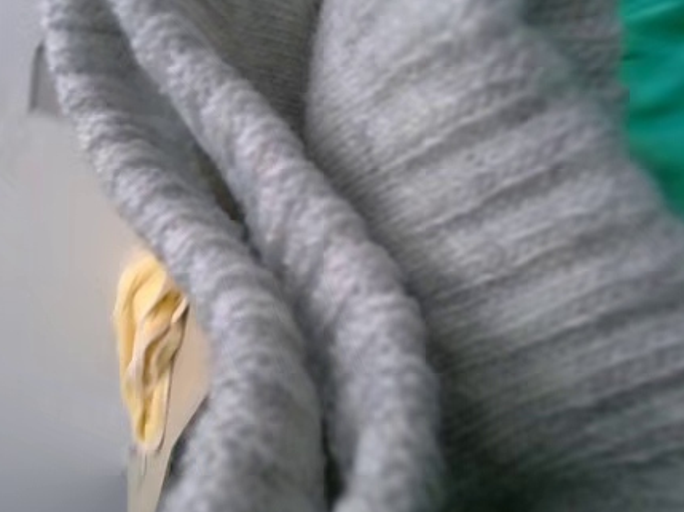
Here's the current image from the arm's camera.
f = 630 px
Q1. In this picture, how far from the camera is point 416,477?
A1. 2.9 inches.

Q2. From where this photo was taken, how far away is point 573,160?
A2. 3.3 inches.

Q3. depth from camera for point 192,506
A3. 2.7 inches.

Q4. What depth would a depth sensor at the camera report for point 287,397?
A4. 3.2 inches.

Q5. Measure the straight-line distance from point 573,160 to point 672,471.
A5. 1.8 inches.

Q6. Give me the depth of point 287,458.
A6. 3.1 inches.

Q7. If I'm looking through this camera, how far away is point 672,471?
A7. 3.5 inches.

Q8. distance from camera to point 672,382?
A8. 3.3 inches.

